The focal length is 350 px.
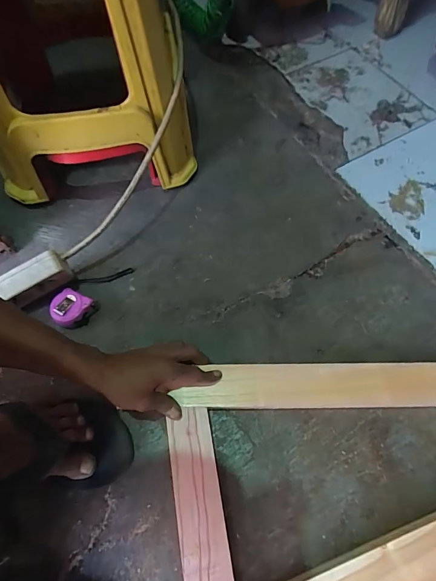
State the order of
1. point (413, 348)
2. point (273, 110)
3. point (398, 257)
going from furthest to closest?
1. point (273, 110)
2. point (398, 257)
3. point (413, 348)

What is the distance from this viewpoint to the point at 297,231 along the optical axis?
2.115ft

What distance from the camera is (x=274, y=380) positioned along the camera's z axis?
0.492m

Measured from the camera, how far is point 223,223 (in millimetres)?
649

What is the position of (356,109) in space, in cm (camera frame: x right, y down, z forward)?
(31.0, -40.4, 77.6)

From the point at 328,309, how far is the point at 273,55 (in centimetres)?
67.6

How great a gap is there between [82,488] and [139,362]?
18.7 centimetres

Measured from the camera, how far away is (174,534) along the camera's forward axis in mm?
443

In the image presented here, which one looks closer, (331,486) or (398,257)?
(331,486)

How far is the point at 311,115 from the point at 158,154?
391 millimetres

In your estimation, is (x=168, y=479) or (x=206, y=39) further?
(x=206, y=39)

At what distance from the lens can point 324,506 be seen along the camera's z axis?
45.2 centimetres

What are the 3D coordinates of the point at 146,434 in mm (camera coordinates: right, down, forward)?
(-102, 205, 495)

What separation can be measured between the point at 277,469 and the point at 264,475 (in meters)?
0.019

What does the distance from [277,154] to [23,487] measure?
2.381 ft

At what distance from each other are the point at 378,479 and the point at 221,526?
0.217m

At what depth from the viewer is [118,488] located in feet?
1.523

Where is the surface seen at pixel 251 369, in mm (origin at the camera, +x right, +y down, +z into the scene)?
(48, 114, 501)

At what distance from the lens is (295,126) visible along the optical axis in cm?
76.3

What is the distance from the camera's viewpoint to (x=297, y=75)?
83.6cm

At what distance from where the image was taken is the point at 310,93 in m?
0.797

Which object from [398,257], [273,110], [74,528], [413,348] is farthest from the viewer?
[273,110]

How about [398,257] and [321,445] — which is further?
[398,257]
